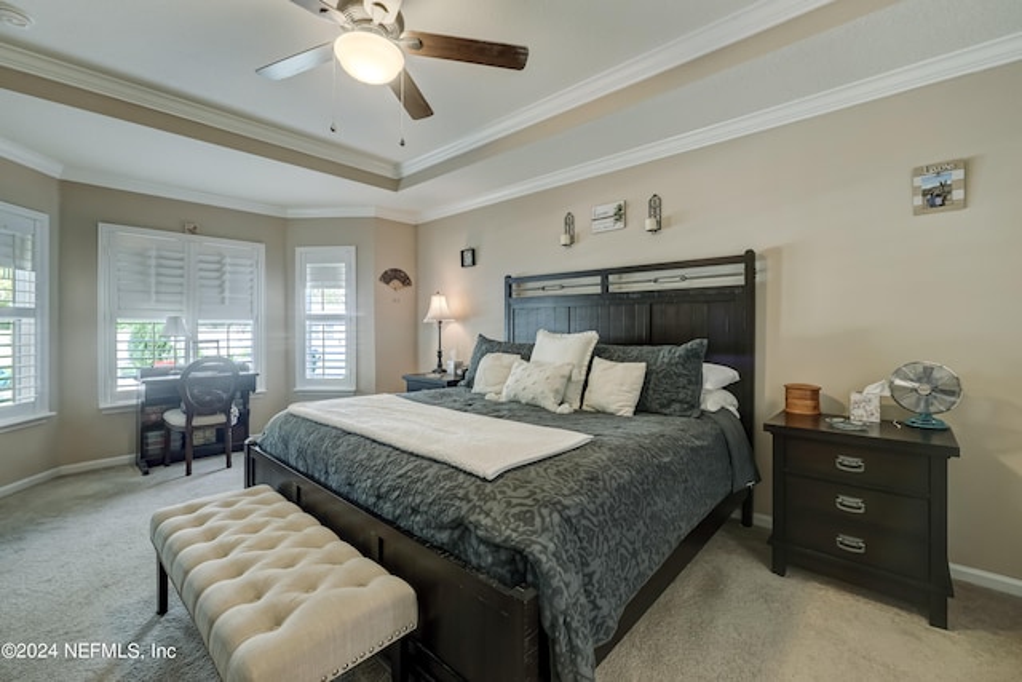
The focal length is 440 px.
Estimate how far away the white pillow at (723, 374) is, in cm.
268.8
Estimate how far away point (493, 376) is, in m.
3.207
